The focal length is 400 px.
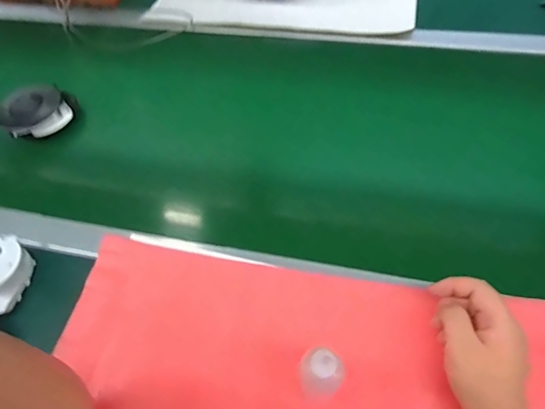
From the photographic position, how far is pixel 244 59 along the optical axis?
731 mm

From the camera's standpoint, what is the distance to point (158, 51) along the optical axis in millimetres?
689

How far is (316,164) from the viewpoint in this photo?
867 mm

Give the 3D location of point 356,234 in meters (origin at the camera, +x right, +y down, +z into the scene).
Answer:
(0.184, 0.066, 0.889)

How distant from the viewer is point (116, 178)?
2.358ft

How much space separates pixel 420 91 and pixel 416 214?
245 mm

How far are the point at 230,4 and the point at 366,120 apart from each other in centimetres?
35.1

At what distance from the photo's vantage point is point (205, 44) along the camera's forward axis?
69.7cm

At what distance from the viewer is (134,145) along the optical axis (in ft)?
2.359

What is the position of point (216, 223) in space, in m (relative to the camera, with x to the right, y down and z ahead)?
(-0.119, 0.040, 0.862)

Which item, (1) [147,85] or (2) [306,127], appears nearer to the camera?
(1) [147,85]

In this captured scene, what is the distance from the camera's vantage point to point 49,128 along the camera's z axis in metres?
0.587

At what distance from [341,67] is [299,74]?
8.6cm

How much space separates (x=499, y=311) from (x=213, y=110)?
0.591 m

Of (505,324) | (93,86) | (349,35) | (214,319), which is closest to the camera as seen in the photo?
(505,324)

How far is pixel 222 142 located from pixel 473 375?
60.7cm

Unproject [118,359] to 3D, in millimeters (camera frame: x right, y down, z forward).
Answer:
(-151, 152, 399)

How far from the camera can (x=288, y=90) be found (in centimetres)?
79.2

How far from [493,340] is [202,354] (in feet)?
0.832

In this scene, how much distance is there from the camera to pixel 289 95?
80.0cm

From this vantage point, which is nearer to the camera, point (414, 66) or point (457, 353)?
point (457, 353)

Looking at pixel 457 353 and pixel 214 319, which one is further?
pixel 214 319

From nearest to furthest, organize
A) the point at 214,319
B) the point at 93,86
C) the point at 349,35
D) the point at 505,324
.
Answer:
1. the point at 505,324
2. the point at 214,319
3. the point at 349,35
4. the point at 93,86
